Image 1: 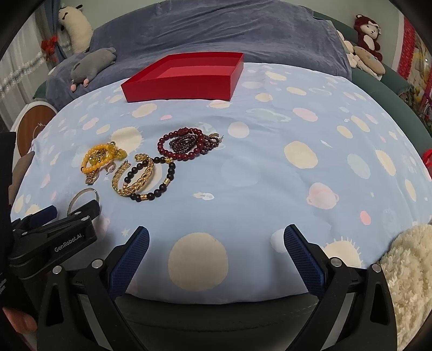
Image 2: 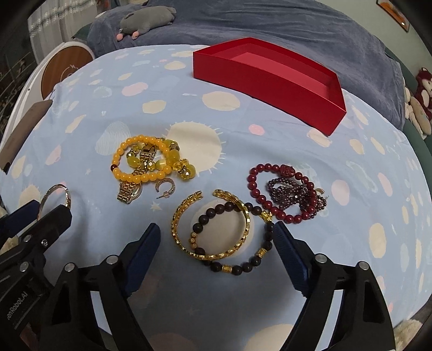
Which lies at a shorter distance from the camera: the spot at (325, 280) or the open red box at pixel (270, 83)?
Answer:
The spot at (325, 280)
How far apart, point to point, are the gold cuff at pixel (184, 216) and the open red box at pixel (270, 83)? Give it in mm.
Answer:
198 millimeters
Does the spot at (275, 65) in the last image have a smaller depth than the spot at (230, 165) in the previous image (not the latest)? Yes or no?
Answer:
No
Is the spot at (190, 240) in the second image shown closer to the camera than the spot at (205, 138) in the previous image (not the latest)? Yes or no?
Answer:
Yes
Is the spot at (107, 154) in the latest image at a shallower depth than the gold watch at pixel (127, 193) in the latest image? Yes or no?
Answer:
No
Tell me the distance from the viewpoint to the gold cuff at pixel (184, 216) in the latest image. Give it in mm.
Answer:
132 millimeters
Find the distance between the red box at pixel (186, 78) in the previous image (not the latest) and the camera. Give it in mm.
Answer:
254 millimeters
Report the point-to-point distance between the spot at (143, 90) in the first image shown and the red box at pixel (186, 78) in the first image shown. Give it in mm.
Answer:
103 millimeters
